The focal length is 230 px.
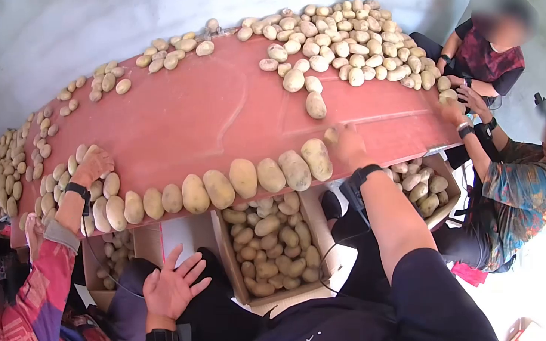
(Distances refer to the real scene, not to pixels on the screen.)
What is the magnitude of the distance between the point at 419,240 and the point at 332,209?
22.97 inches

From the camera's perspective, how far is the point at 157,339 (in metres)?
0.291

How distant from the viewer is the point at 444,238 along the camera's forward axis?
48.2 cm

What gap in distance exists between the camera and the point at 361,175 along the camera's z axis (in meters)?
0.435

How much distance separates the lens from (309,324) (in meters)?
0.276

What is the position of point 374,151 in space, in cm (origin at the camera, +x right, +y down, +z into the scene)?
(28.9, -5.6, 61.2)

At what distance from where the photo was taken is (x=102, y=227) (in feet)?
1.572

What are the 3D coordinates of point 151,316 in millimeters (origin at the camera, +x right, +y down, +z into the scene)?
(-230, 272, 322)

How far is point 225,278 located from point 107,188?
497 millimetres

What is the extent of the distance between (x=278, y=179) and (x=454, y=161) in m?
0.917

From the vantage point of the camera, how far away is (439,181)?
743 millimetres

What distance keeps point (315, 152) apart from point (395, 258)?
12.23 inches

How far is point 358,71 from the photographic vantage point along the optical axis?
0.683 metres

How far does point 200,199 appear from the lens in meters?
0.510

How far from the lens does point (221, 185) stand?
1.709ft

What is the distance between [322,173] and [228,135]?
0.276m

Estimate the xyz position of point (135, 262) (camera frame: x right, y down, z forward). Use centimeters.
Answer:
(-36.7, 24.2, 49.6)

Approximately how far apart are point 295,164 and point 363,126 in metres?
0.283
